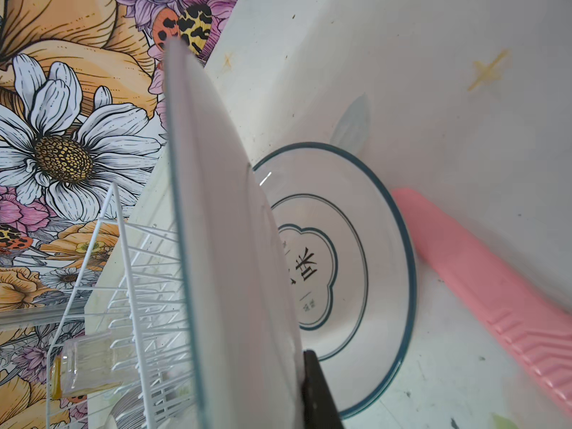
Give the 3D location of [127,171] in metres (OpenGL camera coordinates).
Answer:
(-0.330, 0.082, -0.509)

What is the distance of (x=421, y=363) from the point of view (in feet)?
0.488

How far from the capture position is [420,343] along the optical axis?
0.151 metres

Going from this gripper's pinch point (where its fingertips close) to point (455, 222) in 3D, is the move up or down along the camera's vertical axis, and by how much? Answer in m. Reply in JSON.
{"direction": "up", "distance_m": 0.050}

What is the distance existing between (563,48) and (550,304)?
122 millimetres

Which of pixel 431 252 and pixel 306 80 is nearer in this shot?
pixel 431 252

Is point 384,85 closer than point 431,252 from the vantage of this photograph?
No

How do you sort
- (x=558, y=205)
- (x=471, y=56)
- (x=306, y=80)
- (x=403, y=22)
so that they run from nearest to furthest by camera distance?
(x=558, y=205)
(x=471, y=56)
(x=403, y=22)
(x=306, y=80)

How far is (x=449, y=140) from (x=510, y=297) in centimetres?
9.2

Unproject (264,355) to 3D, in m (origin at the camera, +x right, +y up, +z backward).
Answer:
(-0.006, -0.039, -0.068)

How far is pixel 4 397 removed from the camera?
0.630 meters

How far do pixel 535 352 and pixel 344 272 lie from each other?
0.339 ft

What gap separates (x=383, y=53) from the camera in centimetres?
19.2

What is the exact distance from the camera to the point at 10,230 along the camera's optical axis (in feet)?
1.658

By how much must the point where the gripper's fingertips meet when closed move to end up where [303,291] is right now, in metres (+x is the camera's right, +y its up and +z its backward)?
(0.015, -0.006, -0.109)

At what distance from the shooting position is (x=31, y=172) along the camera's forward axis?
0.433m

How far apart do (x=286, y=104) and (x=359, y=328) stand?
0.692 feet

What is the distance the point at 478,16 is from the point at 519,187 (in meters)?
0.103

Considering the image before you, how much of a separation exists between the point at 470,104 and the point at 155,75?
431mm

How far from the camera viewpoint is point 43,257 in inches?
23.63

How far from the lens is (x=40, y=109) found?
0.371 meters

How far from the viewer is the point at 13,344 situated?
0.696 meters

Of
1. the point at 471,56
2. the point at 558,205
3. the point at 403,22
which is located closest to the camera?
the point at 558,205

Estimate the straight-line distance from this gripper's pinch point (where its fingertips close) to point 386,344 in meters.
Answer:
0.081

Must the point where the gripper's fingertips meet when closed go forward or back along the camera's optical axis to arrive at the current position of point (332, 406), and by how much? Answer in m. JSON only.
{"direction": "back", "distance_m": 0.030}

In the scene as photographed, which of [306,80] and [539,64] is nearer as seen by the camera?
[539,64]

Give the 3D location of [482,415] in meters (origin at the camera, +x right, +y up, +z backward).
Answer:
(0.110, -0.105, -0.127)
